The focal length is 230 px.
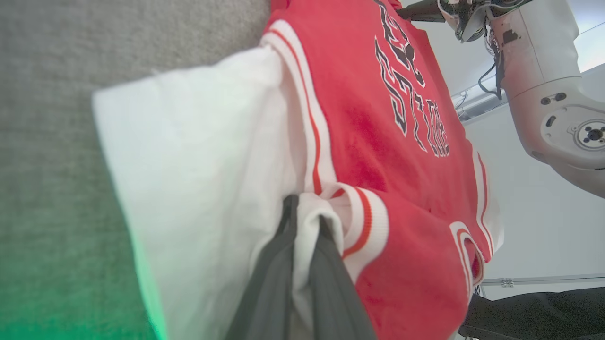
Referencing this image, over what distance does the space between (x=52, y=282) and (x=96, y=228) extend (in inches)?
0.48

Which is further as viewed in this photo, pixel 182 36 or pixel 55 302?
pixel 182 36

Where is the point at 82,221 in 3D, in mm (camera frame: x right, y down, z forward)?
(-47, 13, 49)

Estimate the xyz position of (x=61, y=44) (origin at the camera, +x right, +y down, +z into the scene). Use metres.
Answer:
(-0.055, -0.027, 0.050)

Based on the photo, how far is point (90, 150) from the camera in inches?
2.02

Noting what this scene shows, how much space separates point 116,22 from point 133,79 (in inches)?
0.61

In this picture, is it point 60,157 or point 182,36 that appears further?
point 182,36

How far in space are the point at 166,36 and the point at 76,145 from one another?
1.54 inches

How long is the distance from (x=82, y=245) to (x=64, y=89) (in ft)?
0.113

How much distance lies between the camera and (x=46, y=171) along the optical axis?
0.045 m

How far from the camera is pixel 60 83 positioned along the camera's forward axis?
0.160 ft

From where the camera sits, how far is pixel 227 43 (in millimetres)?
85

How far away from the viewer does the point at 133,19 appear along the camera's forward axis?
6.2 centimetres

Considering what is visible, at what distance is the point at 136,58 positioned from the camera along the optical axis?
61 millimetres

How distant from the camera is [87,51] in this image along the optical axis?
0.053 m

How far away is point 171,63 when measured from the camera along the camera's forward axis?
68 mm

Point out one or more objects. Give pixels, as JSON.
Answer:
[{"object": "white sleeve fabric", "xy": [198, 165]}]
